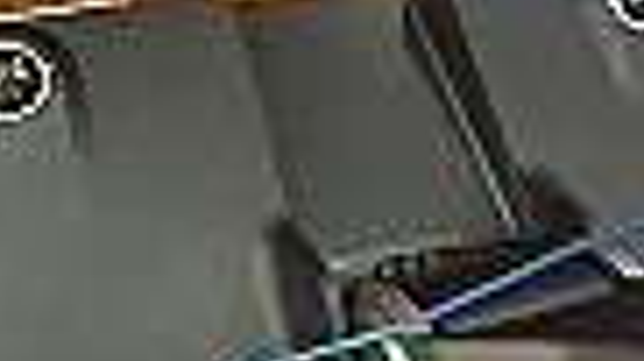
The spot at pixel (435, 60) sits 57 centimetres from the camera.
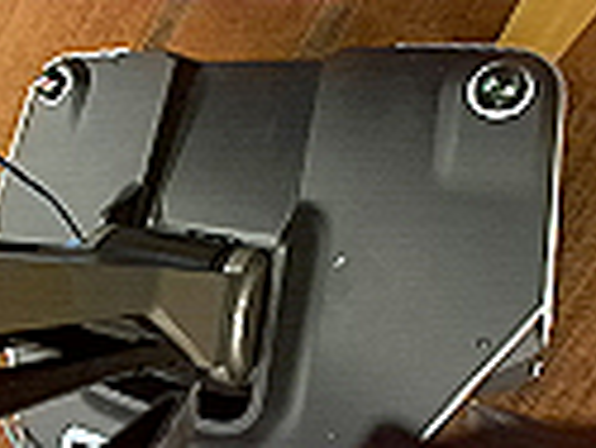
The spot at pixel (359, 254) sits 42 centimetres from the camera.
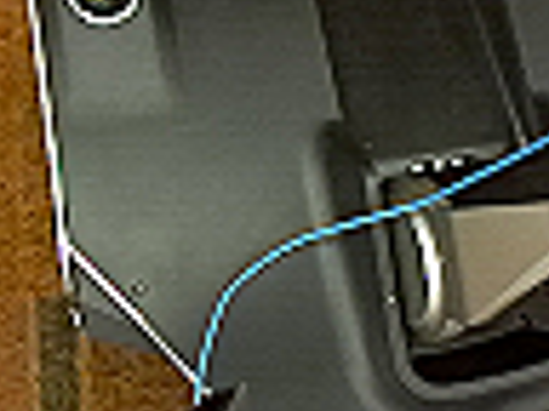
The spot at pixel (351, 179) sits 39 centimetres from the camera.
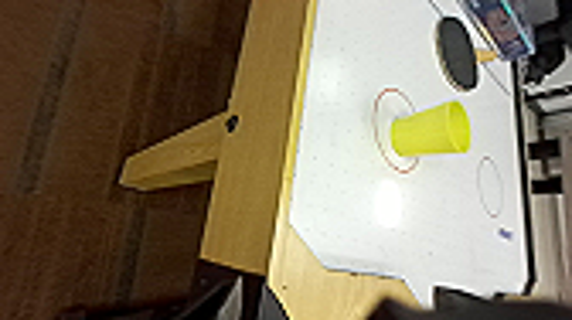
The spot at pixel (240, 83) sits 42 centimetres from the camera.
